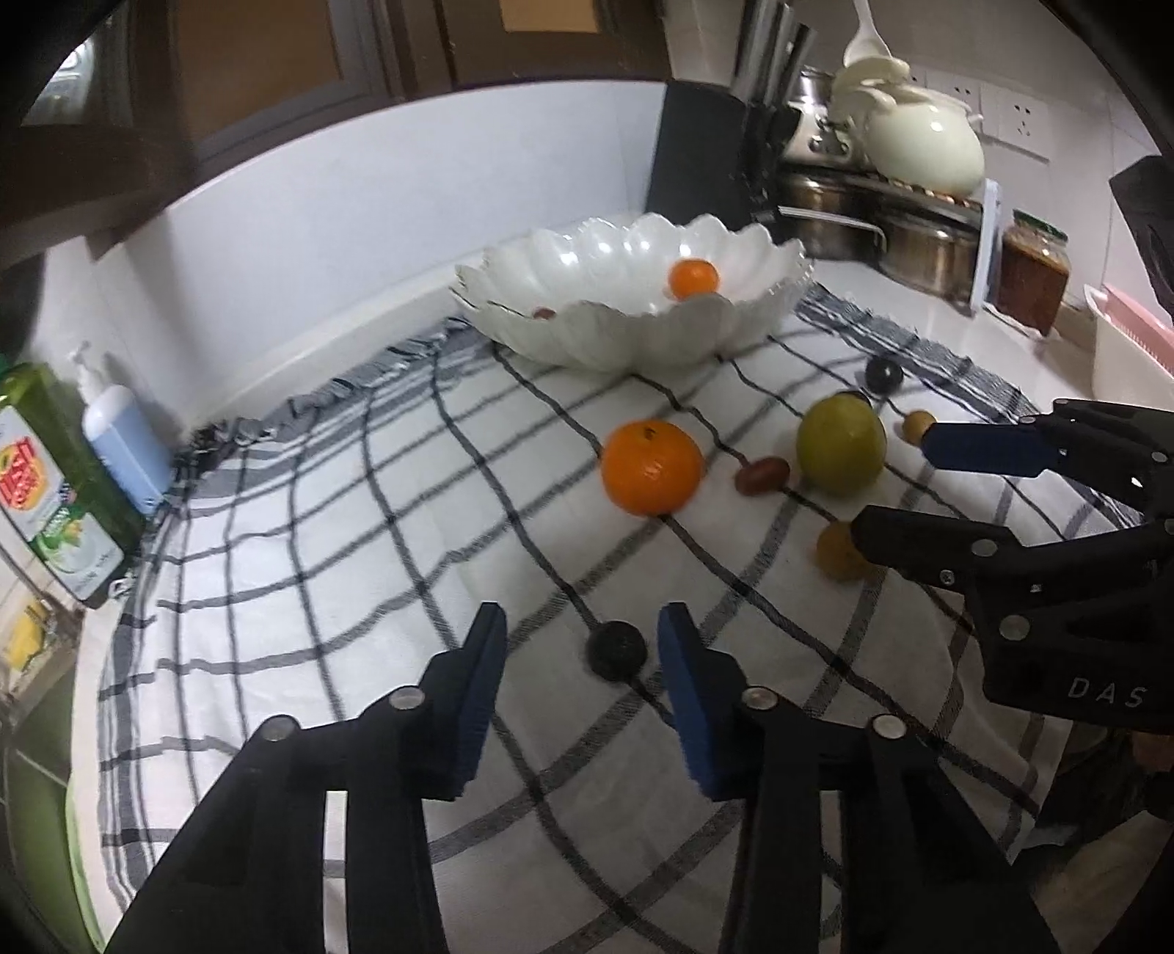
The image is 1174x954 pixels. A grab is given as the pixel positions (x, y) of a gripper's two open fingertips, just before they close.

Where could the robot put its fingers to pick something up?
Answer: [[559, 664], [677, 641]]

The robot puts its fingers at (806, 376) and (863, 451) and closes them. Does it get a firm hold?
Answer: No

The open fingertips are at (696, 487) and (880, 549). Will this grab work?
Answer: No

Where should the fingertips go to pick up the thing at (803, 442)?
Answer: [[758, 434], [916, 487]]

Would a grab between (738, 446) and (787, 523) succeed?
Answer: Yes

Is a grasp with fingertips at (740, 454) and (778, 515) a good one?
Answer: Yes

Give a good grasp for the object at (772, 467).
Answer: [[746, 459], [778, 506]]

